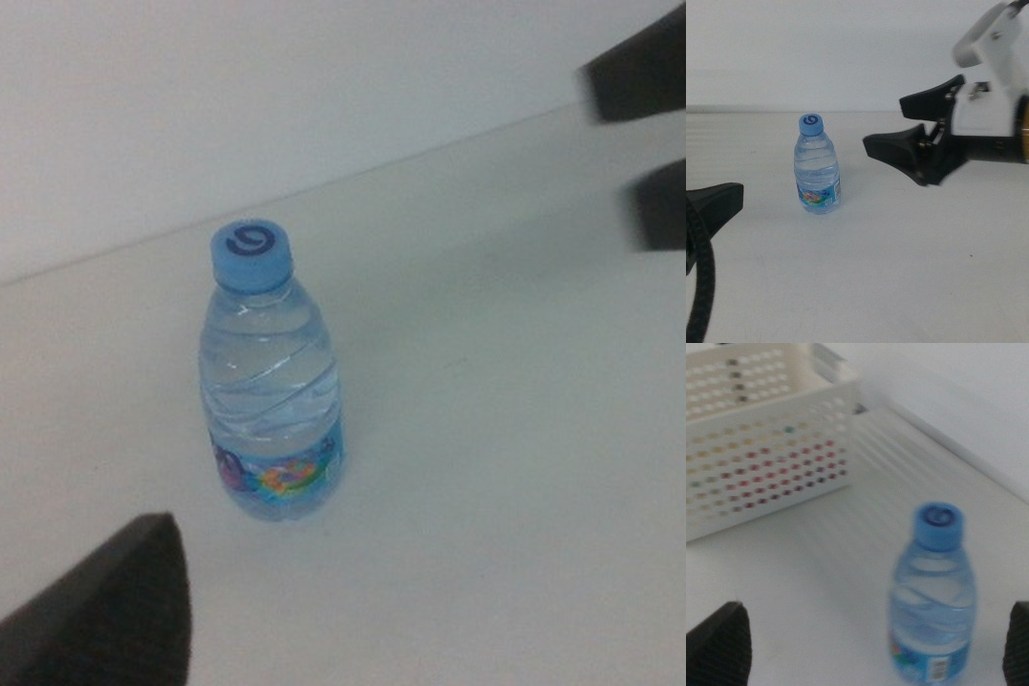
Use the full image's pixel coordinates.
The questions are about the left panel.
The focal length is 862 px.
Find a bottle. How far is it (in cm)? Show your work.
Location: (273, 374)
Opposite edges: (201, 375), (335, 361)
Apparent span = √((335 - 201)² + (375 - 361)²) = 135 px
Actual span ≈ 6.2 cm
Depth = focal length × actual span / apparent span = 862 × 6.2 / 135 = 39.6 cm
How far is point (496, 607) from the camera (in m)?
0.434
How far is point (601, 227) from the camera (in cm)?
68.1
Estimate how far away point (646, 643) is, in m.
0.419
